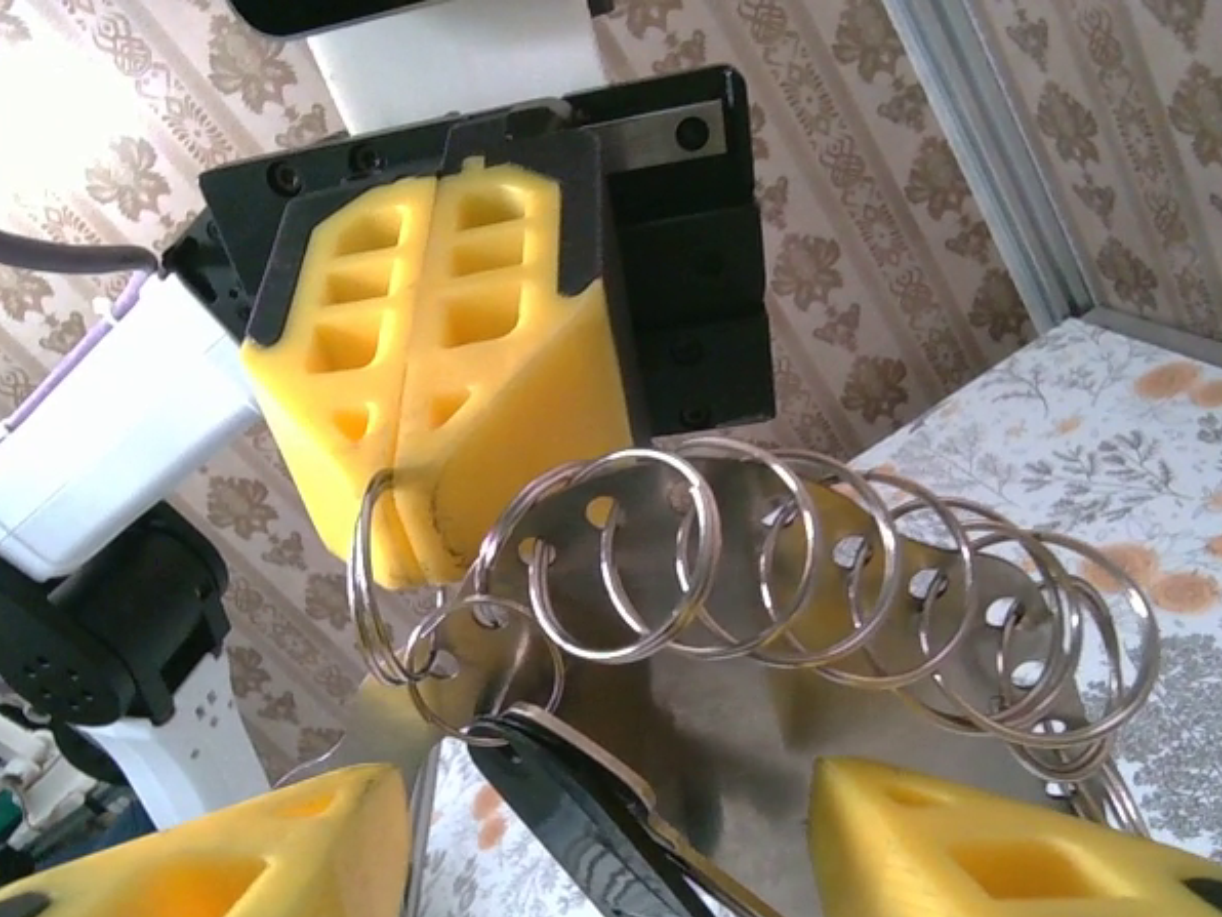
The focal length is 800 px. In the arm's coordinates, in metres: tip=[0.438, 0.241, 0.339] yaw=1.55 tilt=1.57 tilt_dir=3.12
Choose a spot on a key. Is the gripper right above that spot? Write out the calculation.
Key: at (597, 838)
Spot straight below the gripper: (612, 800)
Gap right in the image ≈ -0.006 m
Gap up in the image ≈ 0.002 m
Image right, in the arm's axes = (cos(yaw), sin(yaw)) = (cos(1.55), sin(1.55)) = (0.021, 1.000)
Image up, in the arm's axes = (-sin(yaw), cos(yaw)) = (-1.000, 0.021)
Move = gap right × image right + gap up × image up = -0.006 × (0.021, 1.000) + 0.002 × (-1.000, 0.021) = (-0.002, -0.006) m
Target = tip + move = (0.438, 0.241) + (-0.002, -0.006) = (0.436, 0.235) m
Length of the move = √((-0.002)² + (-0.006)²) = 0.006 m
Lined up (within 0.02 m)? 0.006 < 0.02, so yes
